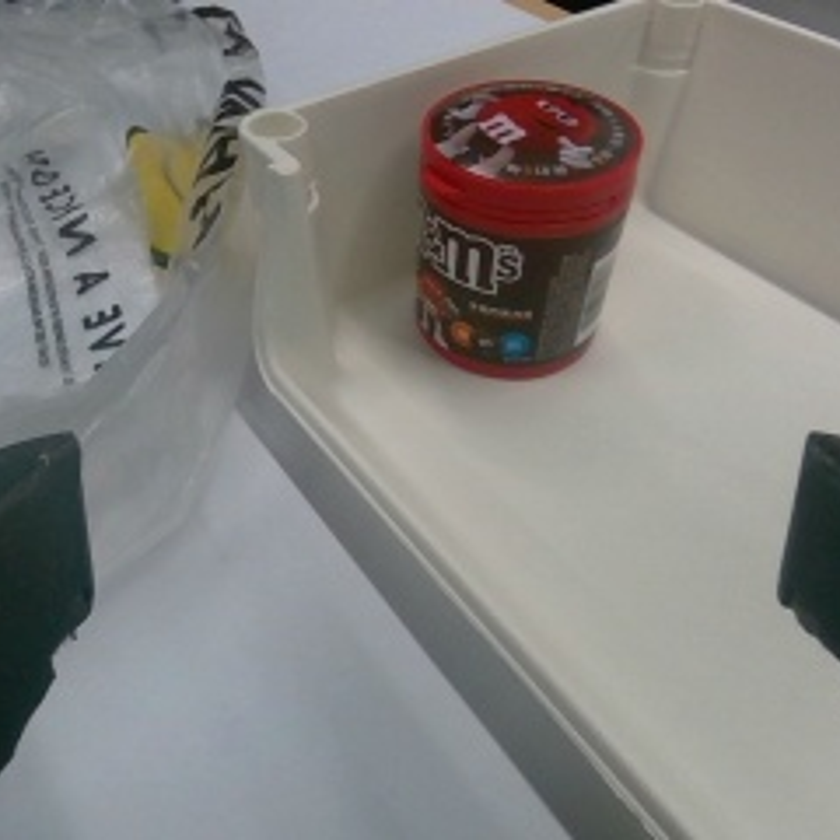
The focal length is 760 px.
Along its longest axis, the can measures 9.1 centimetres.
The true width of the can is 5.6 centimetres.
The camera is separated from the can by 21.1 centimetres.
